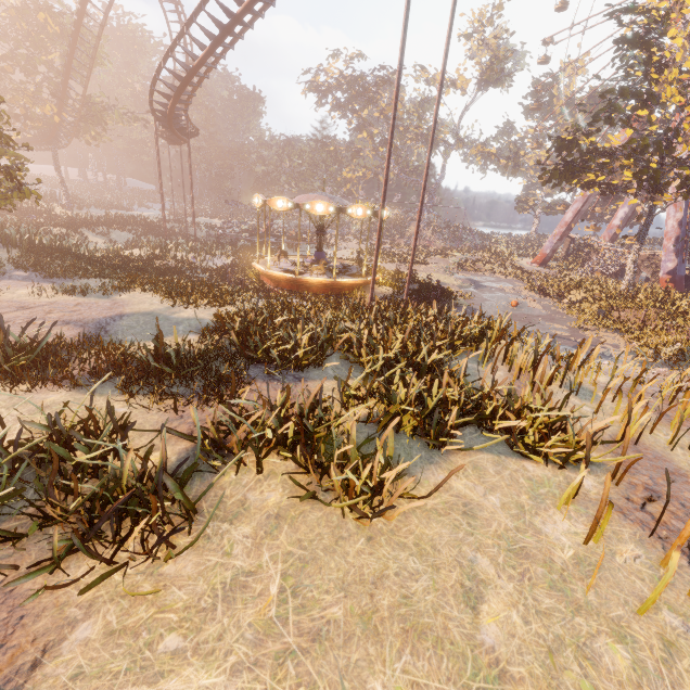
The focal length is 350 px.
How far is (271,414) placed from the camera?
5.51 metres

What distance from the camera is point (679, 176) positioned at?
66.0 feet

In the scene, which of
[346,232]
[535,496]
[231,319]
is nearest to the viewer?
[535,496]

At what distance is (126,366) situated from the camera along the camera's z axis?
7.90 meters

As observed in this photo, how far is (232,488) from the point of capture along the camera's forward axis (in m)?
5.04

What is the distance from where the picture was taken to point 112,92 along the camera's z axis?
6734 cm

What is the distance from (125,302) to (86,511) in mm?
10023

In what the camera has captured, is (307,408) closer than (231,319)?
Yes

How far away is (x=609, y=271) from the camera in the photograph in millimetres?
38006

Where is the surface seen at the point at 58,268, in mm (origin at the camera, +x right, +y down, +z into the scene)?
(-12548, -3347, 15168)

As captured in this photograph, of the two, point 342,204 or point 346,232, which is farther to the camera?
point 346,232

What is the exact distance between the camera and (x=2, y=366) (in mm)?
6775

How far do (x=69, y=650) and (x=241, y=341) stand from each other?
742cm

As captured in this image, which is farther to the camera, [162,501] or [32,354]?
[32,354]

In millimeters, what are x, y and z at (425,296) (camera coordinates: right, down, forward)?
(4724, -2826, 20288)

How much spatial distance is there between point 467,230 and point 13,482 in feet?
225

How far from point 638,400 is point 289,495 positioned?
824 centimetres

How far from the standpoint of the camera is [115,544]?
390 centimetres

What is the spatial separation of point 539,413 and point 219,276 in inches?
823

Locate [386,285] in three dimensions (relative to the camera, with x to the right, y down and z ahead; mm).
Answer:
(2448, -3471, 20348)

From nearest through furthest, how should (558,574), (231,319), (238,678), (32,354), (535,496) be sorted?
1. (238,678)
2. (558,574)
3. (535,496)
4. (32,354)
5. (231,319)

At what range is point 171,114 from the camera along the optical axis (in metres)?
22.3

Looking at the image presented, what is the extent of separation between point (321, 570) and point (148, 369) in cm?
574
